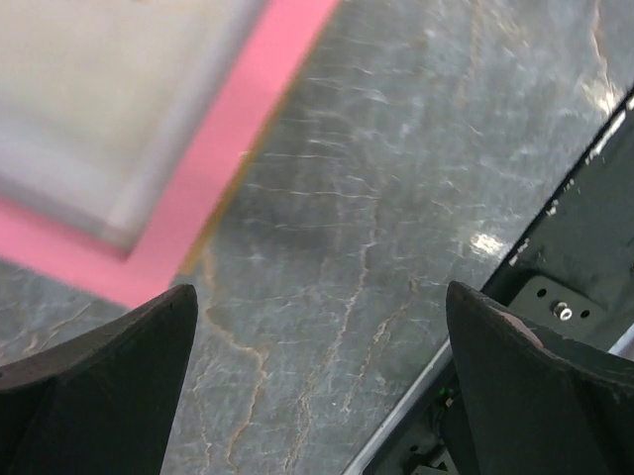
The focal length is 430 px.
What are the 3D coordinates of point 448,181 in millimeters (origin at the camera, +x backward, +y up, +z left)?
(-223, 29, -69)

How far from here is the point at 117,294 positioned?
0.622 ft

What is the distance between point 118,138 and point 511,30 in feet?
0.61

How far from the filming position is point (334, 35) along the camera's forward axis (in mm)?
185

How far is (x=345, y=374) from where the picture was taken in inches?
10.71

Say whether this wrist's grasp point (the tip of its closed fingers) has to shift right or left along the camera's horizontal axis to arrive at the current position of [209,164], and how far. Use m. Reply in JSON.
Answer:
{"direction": "left", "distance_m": 0.044}

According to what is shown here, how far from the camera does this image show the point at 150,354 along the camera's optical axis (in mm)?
109

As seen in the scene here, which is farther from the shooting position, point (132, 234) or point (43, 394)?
point (132, 234)

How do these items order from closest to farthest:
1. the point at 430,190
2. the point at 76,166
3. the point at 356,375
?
1. the point at 76,166
2. the point at 430,190
3. the point at 356,375

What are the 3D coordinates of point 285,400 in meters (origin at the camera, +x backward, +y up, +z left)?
(-0.274, -0.104, 0.020)

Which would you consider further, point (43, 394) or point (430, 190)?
point (430, 190)

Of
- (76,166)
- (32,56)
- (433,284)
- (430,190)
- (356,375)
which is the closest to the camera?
(32,56)

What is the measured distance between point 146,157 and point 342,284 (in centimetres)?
12.0

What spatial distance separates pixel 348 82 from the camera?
0.20 meters

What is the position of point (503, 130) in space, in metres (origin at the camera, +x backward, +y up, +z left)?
(-0.215, 0.055, -0.095)

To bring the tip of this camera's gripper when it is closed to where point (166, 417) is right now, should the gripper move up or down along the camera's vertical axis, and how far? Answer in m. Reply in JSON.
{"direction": "down", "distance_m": 0.031}

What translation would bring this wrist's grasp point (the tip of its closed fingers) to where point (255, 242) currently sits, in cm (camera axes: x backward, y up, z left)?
(-7.4, 1.6, 3.3)

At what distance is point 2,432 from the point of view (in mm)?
60

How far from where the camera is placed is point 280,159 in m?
0.21

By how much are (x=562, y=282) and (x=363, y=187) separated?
14.5 cm

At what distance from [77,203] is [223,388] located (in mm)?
136

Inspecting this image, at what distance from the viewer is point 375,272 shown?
0.792 ft

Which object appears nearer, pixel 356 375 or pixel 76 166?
pixel 76 166

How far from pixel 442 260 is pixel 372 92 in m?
0.10

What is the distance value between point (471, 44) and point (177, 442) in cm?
28.6

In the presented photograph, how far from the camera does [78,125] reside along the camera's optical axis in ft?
0.61

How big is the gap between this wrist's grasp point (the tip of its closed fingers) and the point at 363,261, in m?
0.09
